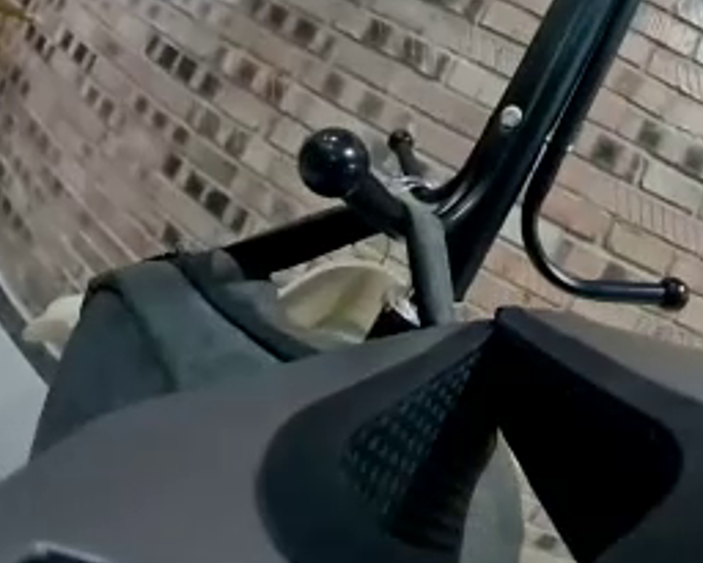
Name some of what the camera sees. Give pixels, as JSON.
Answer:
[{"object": "bag", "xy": [171, 341]}]

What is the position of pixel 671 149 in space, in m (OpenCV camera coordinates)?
(0.507, -0.179, 0.511)

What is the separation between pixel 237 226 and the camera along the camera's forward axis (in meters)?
0.806

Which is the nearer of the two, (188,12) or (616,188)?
(616,188)

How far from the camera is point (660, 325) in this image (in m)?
0.598

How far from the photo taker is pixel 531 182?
21.4cm

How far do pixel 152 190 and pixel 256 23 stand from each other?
0.399 meters

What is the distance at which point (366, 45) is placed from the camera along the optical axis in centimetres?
64.0

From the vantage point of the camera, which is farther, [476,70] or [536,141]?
[476,70]

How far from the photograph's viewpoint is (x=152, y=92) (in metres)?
0.816

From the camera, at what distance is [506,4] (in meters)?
0.538

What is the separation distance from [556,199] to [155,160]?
2.548 ft

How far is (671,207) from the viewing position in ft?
1.766

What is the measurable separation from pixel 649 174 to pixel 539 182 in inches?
19.61

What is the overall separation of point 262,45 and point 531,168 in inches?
26.71

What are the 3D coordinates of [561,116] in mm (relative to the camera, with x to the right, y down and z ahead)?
(115, -87, 197)

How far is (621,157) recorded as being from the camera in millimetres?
545

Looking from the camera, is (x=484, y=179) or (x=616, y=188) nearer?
(x=484, y=179)
